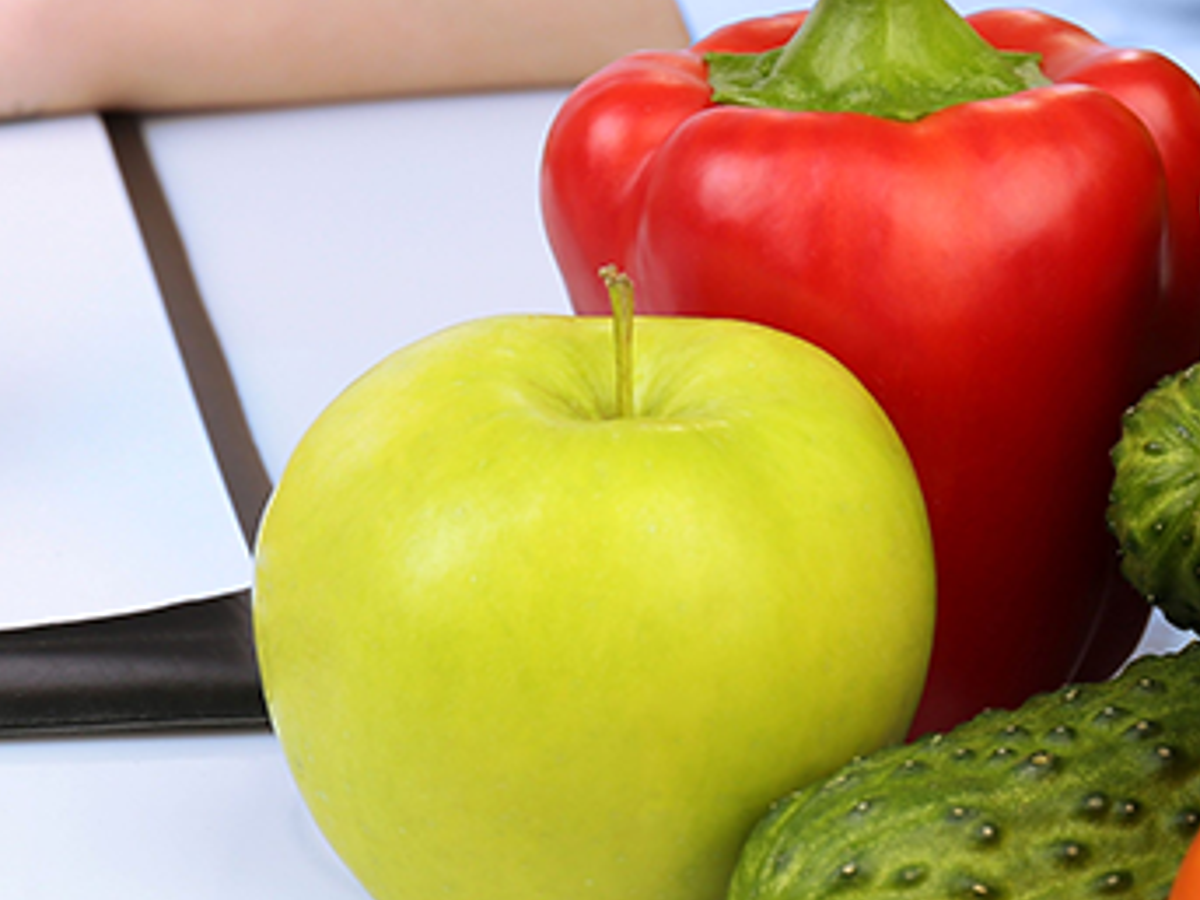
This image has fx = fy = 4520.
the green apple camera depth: 49 cm
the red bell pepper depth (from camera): 54 cm
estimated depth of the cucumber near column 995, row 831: 48 cm
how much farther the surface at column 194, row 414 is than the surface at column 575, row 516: 17 cm
